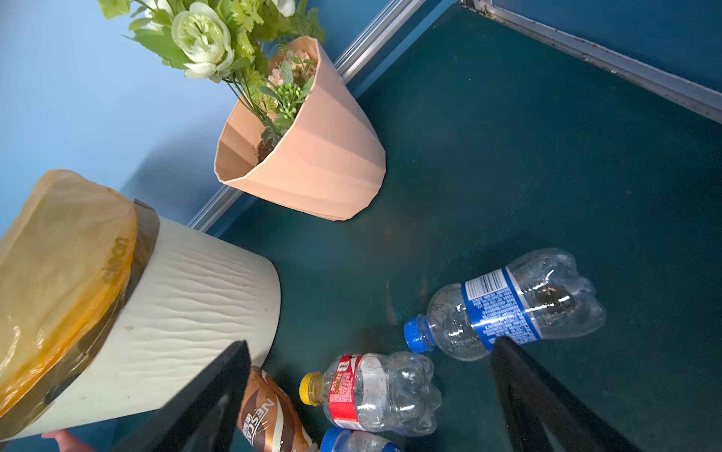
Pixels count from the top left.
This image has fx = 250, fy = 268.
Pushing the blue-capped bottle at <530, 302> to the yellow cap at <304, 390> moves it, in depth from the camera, farther
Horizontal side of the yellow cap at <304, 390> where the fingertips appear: right
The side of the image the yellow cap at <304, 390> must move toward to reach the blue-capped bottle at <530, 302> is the right.
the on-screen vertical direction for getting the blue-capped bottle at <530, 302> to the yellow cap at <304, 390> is down
